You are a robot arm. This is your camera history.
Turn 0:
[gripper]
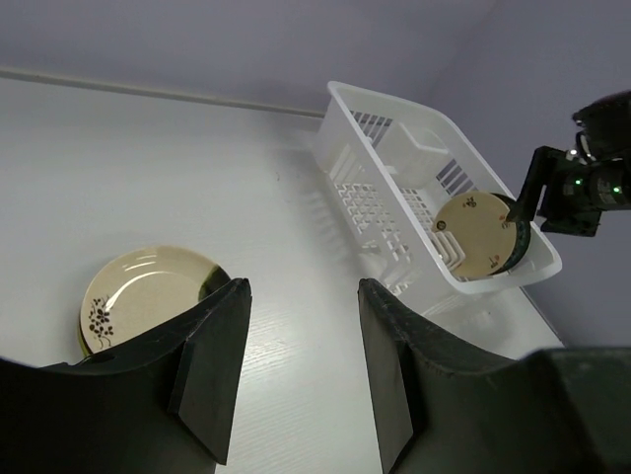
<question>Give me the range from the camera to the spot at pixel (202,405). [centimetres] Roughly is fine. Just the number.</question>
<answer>9</answer>
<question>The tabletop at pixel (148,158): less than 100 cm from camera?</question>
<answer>Yep</answer>
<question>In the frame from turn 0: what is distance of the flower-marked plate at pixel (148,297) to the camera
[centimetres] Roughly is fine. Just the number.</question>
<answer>40</answer>
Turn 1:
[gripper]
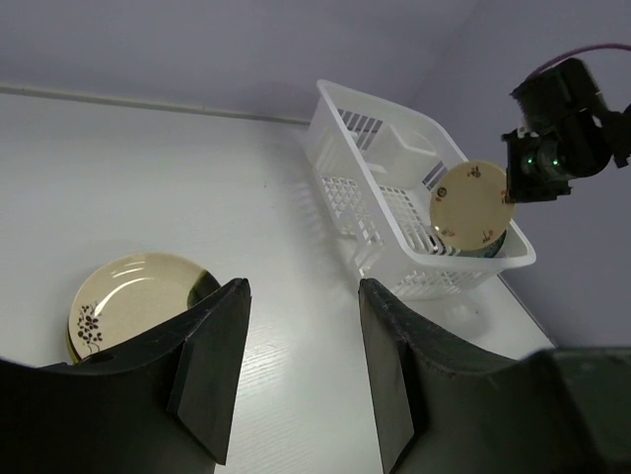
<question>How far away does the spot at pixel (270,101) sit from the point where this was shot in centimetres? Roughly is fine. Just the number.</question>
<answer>82</answer>
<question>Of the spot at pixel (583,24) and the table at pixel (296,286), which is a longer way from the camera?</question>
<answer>spot at pixel (583,24)</answer>
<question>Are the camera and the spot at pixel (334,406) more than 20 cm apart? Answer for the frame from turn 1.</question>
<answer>Yep</answer>
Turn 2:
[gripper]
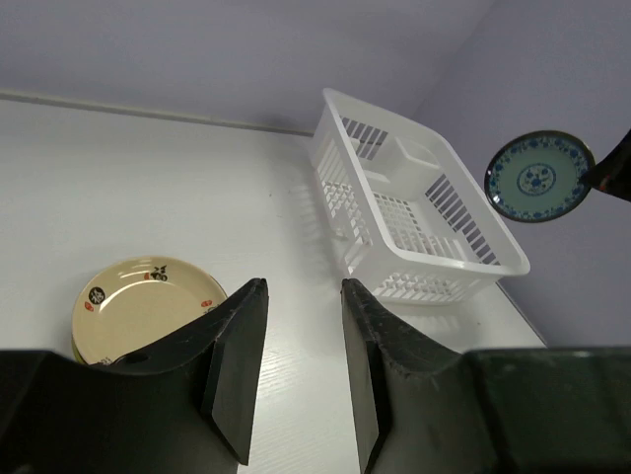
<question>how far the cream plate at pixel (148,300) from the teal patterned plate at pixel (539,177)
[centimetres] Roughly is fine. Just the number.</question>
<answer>57</answer>
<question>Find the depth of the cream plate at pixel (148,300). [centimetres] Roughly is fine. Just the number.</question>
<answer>42</answer>
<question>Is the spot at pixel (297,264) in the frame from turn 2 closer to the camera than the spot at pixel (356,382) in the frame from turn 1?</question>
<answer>Nope</answer>
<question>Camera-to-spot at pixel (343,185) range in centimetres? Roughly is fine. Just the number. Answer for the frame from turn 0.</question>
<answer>71</answer>
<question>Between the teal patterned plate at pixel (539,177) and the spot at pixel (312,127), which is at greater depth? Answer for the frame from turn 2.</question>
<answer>spot at pixel (312,127)</answer>
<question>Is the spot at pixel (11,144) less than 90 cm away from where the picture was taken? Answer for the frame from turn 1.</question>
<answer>Yep</answer>
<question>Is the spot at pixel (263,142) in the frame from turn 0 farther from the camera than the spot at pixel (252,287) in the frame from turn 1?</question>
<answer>Yep</answer>
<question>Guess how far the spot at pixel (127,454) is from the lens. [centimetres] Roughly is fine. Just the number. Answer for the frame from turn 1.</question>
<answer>6</answer>
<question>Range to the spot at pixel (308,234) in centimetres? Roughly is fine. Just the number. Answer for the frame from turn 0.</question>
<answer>61</answer>
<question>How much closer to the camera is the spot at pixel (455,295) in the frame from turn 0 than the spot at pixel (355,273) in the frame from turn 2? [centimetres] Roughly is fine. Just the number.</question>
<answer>12</answer>
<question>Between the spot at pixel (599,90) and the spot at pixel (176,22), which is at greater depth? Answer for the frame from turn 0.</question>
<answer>spot at pixel (599,90)</answer>
